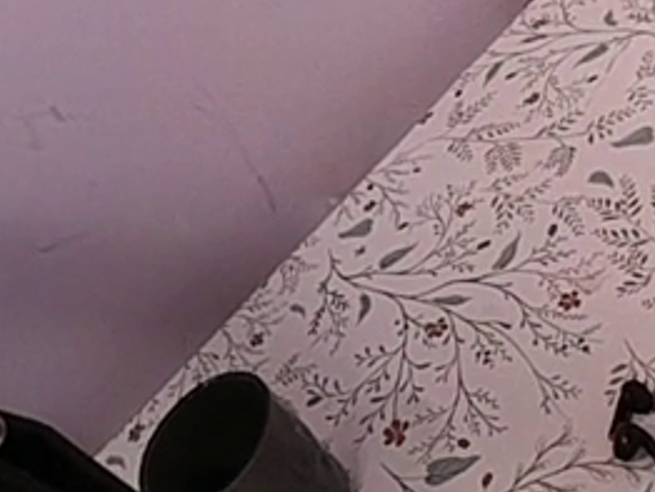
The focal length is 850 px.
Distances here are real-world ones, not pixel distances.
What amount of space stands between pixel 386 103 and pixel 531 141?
0.685ft

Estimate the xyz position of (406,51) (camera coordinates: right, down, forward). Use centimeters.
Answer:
(7.6, -18.0, 78.1)

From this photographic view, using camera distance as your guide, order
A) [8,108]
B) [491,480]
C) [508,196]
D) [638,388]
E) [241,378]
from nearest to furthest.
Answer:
[638,388], [491,480], [241,378], [508,196], [8,108]

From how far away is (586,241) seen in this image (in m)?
0.506

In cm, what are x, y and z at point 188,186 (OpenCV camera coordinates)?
(-11.7, -5.1, 71.5)

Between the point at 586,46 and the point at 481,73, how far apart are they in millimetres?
98

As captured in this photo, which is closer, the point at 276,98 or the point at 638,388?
the point at 638,388

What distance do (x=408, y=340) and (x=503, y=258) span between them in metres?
0.081

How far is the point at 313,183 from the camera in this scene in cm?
77.1

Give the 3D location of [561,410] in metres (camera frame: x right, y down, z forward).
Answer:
(0.124, 0.082, 0.430)

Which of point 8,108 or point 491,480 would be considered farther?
point 8,108

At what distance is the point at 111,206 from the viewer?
0.687 metres

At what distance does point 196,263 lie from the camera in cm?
73.7

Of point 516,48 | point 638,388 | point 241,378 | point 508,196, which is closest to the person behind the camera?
point 638,388

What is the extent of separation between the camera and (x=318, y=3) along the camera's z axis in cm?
72.8

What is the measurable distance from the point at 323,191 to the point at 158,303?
0.181 meters

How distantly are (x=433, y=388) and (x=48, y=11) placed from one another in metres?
0.403

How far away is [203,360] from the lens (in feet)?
2.176

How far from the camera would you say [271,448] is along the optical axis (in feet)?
1.367

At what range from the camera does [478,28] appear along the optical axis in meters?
0.813

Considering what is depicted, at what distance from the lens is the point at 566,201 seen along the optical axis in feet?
1.771

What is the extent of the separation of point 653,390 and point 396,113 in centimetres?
44.5

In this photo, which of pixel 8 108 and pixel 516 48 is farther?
pixel 516 48
